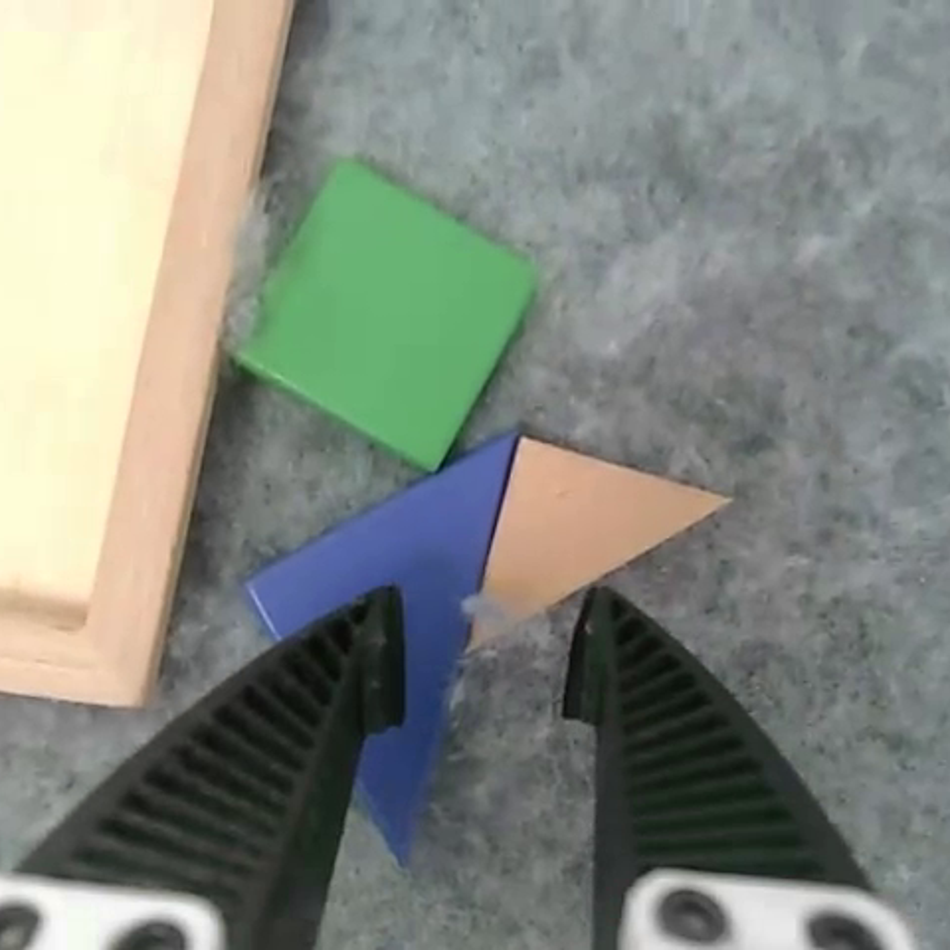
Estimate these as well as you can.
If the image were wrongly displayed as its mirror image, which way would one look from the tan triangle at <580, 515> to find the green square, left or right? Right
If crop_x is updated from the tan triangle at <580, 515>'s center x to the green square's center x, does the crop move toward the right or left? Left
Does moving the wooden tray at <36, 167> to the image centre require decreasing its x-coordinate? No
